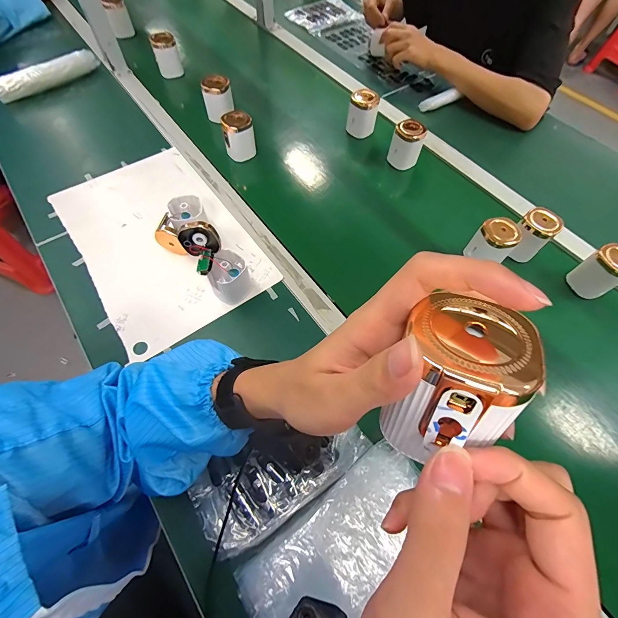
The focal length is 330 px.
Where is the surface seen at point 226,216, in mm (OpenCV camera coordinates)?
(-148, -166, 581)

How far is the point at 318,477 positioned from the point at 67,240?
22.44 inches

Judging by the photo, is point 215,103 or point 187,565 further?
point 215,103

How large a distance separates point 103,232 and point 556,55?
0.975 meters

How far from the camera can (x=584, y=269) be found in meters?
0.526

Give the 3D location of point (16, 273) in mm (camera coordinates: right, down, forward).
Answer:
(-1314, -161, 1458)

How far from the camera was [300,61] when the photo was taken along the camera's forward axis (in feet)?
3.311

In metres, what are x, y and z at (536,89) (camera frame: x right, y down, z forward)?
(0.482, -0.464, 0.688)

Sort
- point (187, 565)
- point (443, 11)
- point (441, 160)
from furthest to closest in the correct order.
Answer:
point (443, 11)
point (441, 160)
point (187, 565)

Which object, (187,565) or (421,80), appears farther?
(421,80)

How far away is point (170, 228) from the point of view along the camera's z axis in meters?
0.514

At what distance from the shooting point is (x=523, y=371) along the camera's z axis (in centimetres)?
12.2

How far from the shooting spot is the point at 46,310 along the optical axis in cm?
167.9

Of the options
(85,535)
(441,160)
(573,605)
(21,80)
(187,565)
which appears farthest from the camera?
(21,80)

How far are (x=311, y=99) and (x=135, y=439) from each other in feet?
3.772

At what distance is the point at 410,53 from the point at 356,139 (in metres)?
0.252

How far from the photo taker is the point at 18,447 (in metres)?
0.234

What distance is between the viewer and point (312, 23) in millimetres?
941

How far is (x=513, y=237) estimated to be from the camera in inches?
19.68

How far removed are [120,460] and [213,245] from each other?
0.287 meters

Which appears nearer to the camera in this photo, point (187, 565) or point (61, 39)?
point (187, 565)

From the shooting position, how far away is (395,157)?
2.145ft

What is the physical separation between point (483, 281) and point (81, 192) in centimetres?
71.8
